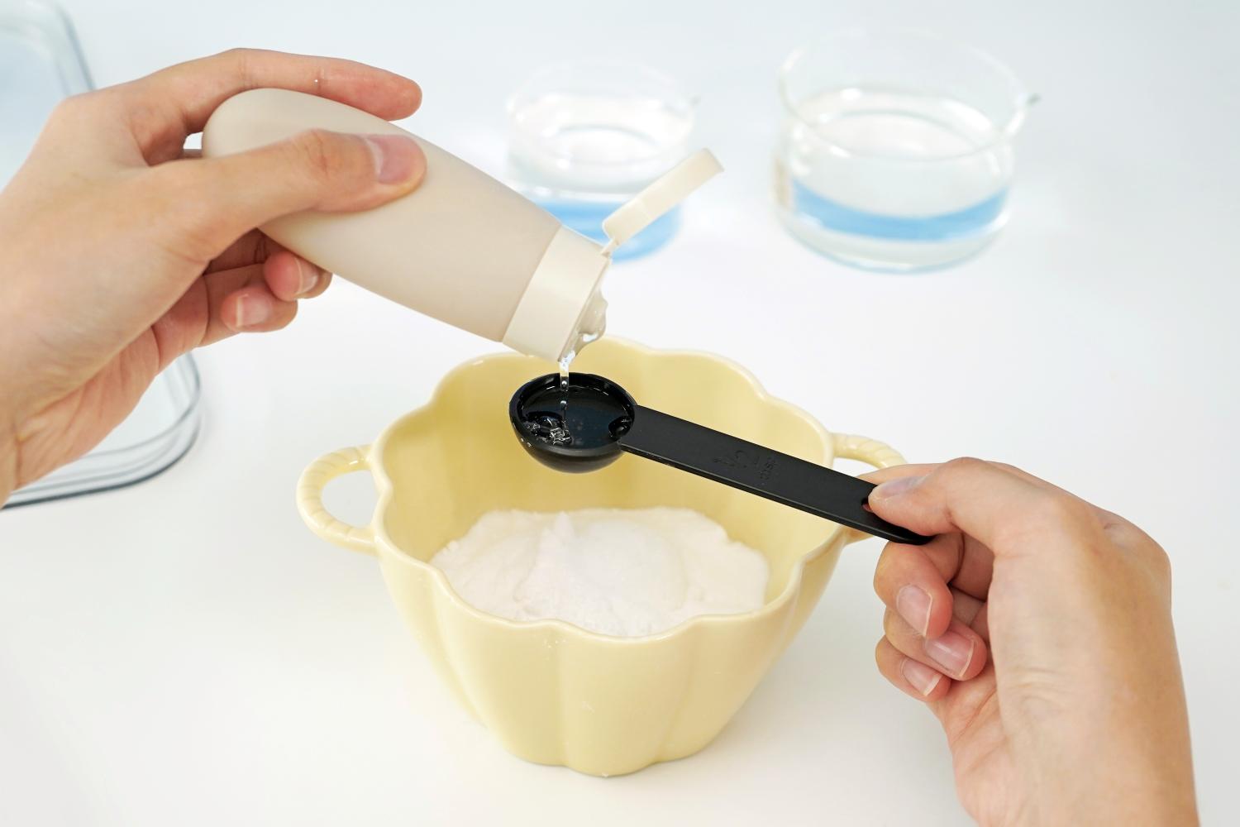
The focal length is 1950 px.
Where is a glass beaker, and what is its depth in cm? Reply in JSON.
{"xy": [897, 149], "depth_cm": 79.1}
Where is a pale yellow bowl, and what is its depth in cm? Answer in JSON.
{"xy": [555, 656], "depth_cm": 49.6}
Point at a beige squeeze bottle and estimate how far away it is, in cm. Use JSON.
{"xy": [451, 231], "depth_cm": 51.0}
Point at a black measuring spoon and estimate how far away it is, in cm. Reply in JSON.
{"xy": [679, 447], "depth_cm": 53.0}
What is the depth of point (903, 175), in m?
0.758
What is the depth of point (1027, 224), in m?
0.794
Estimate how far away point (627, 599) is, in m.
0.548
